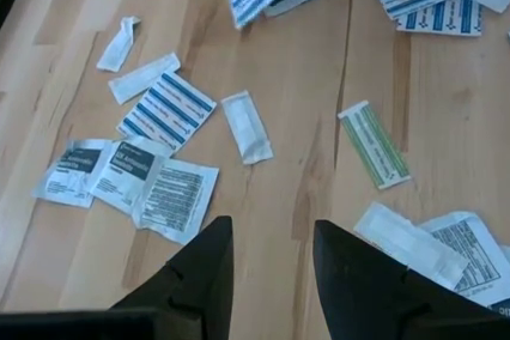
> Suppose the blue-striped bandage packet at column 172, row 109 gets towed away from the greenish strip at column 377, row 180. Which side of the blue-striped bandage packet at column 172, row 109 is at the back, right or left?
right
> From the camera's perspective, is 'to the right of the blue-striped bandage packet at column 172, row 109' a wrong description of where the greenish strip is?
no
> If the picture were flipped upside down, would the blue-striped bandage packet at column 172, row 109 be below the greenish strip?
yes
